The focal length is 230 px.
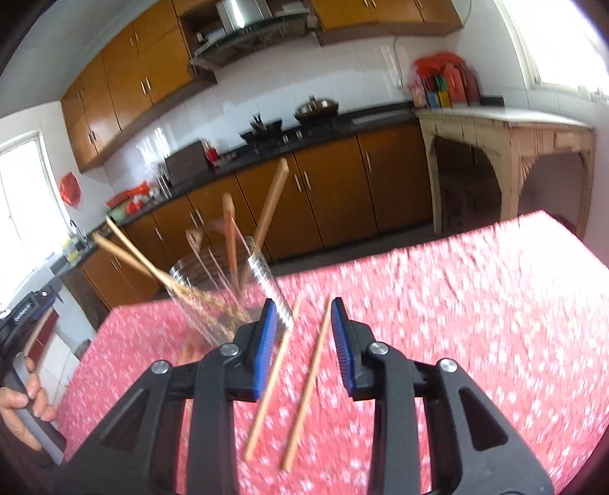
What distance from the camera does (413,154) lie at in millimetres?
1227

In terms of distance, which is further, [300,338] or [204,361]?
[300,338]

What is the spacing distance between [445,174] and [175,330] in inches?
52.43

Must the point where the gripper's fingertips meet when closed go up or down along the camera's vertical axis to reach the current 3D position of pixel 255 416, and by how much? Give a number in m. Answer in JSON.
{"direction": "down", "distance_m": 0.161}

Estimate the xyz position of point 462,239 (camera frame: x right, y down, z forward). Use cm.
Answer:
(29.9, -1.7, 36.7)

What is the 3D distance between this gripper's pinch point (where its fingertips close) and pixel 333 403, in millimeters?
161

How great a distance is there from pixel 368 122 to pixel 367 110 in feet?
1.176

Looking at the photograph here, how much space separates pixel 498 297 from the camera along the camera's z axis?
24.0 cm

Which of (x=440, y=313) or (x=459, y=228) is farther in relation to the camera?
(x=459, y=228)

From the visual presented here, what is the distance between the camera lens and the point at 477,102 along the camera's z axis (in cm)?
113.0

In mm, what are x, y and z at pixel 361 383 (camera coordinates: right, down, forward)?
(19, 44, 66)

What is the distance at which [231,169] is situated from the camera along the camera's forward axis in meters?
1.326

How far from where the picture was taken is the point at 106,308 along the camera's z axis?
4.067ft

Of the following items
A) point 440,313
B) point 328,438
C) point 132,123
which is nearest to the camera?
point 328,438

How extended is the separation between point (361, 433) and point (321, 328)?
16.0 centimetres

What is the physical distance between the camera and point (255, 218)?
1.488 metres

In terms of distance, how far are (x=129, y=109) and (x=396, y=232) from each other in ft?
7.496

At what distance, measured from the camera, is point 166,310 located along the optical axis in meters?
0.464

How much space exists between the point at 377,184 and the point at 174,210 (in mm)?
1376

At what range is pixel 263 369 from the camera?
75mm

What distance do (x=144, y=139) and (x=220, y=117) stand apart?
0.857m

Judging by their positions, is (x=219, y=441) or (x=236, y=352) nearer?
(x=219, y=441)

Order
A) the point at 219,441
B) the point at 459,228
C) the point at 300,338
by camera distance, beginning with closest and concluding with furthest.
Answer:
the point at 219,441 → the point at 300,338 → the point at 459,228

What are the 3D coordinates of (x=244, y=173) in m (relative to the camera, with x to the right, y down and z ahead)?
(-0.352, -0.453, 1.327)

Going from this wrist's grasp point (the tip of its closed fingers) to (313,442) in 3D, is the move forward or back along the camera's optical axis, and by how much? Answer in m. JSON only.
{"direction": "forward", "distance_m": 0.050}

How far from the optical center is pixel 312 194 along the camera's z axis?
1396mm

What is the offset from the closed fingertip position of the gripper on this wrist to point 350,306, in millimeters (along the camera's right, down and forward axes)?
(68, 48, 203)
